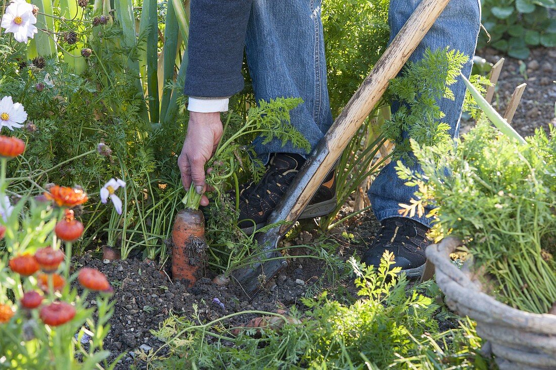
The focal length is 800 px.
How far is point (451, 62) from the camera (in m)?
1.723
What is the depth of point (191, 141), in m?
1.696
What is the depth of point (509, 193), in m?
1.281
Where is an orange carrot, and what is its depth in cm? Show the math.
Position in the image: (188, 245)
Endpoints: (189, 285), (190, 207)
Apparent span = √((190 − 189)² + (285 − 207)²) = 78 px
True span ≈ 16.7 cm
Depth = focal length × true span / apparent span = 800 × 16.7 / 78 = 171.3 cm
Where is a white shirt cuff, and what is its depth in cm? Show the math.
Position in the image: (207, 105)
Endpoints: (187, 105), (227, 104)
Apparent span = √((227 − 187)² + (105 − 104)²) = 40 px
True span ≈ 8.4 cm
Depth = focal length × true span / apparent span = 800 × 8.4 / 40 = 168.0 cm
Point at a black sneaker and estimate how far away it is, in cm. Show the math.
Position in the image: (276, 188)
Endpoints: (239, 203), (334, 180)
Apparent span = √((334 − 239)² + (203 − 180)²) = 98 px
True span ≈ 22.8 cm
Depth = focal length × true span / apparent span = 800 × 22.8 / 98 = 186.1 cm
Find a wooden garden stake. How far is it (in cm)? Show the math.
Position in the image: (494, 79)
Endpoints: (488, 101), (500, 58)
Apparent span = √((500 − 488)² + (101 − 58)²) = 45 px
True span ≈ 12.3 cm
Depth = focal length × true span / apparent span = 800 × 12.3 / 45 = 218.7 cm
